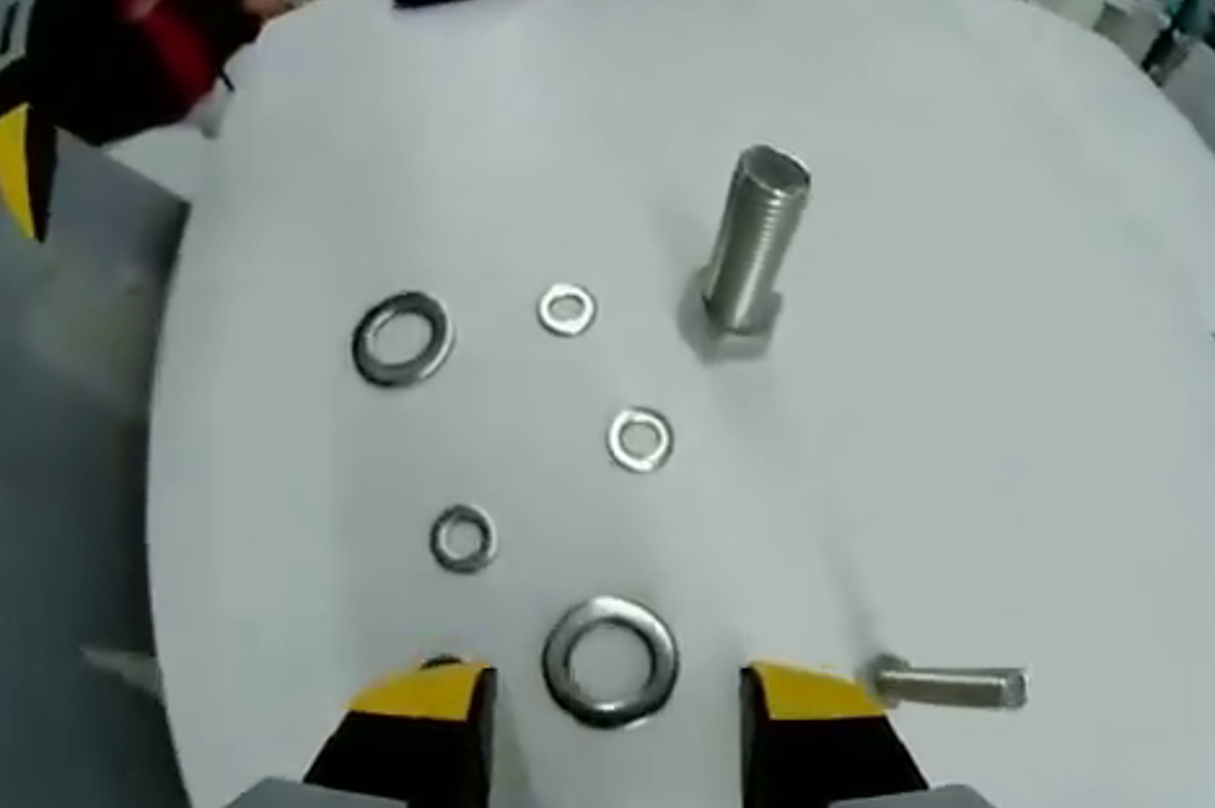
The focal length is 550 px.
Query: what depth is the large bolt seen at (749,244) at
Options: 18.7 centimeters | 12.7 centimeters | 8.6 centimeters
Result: 12.7 centimeters
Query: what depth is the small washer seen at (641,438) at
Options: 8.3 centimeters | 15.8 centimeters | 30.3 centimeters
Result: 15.8 centimeters
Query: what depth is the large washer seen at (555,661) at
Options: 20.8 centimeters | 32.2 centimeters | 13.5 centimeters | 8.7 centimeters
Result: 13.5 centimeters
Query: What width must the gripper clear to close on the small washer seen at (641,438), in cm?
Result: 1.9 centimeters
